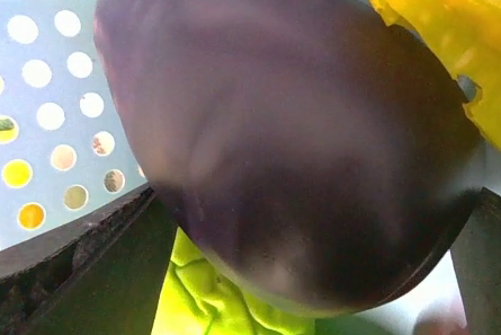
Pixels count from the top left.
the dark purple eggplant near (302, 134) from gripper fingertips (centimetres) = 5.7
